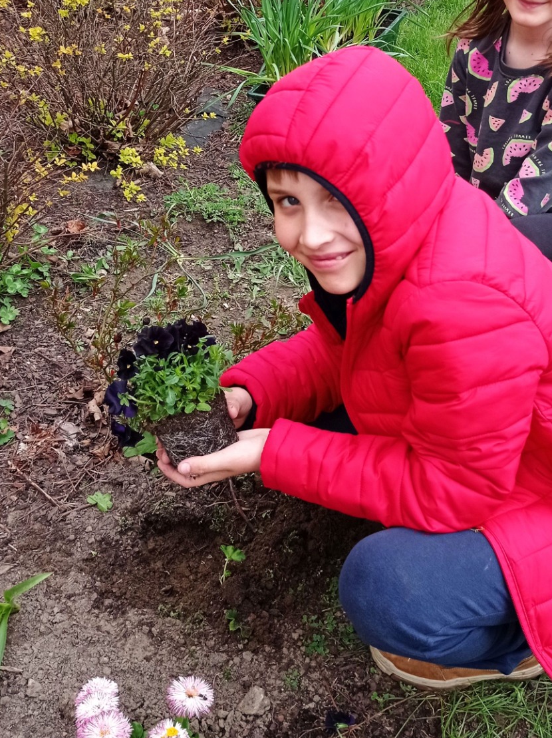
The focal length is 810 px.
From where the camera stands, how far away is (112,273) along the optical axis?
2937mm

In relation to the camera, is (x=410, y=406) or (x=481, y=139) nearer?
(x=410, y=406)

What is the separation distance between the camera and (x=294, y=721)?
5.99 feet

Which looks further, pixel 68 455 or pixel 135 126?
pixel 135 126

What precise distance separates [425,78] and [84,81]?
1.82 meters

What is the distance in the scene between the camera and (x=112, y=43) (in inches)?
127

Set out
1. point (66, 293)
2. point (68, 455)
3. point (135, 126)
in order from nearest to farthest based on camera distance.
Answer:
point (68, 455), point (66, 293), point (135, 126)

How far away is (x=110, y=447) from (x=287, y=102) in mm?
1384

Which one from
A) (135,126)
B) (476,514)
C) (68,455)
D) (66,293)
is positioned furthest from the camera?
(135,126)

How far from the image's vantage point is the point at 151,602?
2.01 metres

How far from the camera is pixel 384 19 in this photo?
4.55 m

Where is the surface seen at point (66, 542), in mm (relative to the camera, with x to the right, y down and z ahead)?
(-523, 433, 2137)

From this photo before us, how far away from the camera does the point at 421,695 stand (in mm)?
1873

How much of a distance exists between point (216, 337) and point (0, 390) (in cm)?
69

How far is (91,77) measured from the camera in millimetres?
3166

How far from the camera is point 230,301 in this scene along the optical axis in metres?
2.91

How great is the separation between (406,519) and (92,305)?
160cm

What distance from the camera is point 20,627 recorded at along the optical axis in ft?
6.41

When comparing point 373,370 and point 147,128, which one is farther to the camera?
point 147,128

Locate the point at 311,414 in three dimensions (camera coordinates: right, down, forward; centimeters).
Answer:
(9, 11, 203)

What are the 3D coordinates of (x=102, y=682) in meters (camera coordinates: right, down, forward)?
(-0.33, 0.60, 1.64)

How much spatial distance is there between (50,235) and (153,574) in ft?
4.88

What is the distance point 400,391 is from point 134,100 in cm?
227
